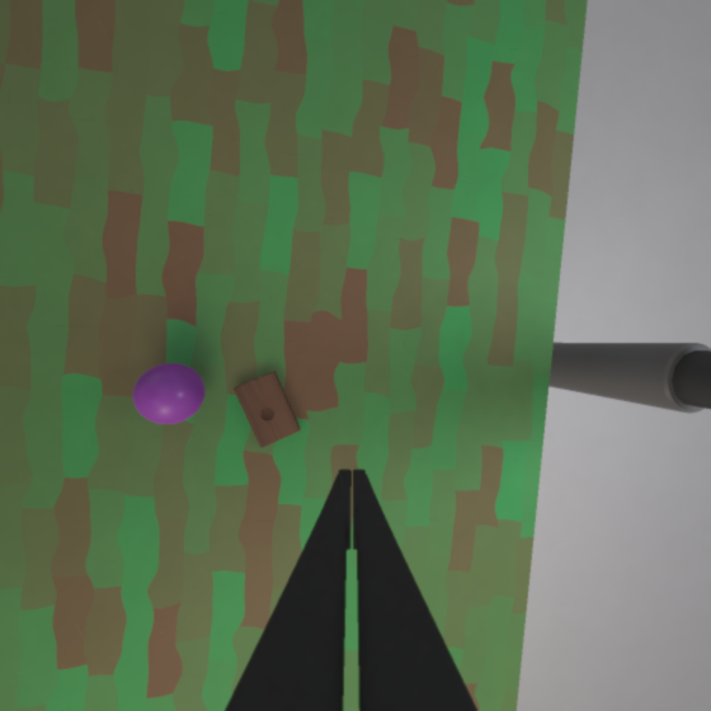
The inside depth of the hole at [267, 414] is 4 mm.
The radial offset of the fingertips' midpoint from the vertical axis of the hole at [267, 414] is 70 mm.
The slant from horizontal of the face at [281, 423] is 1 degree.
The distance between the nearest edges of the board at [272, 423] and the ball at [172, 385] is 26 mm.
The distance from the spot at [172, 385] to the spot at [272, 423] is 101 mm.
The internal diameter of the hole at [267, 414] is 14 mm.
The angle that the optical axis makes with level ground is 82 degrees.
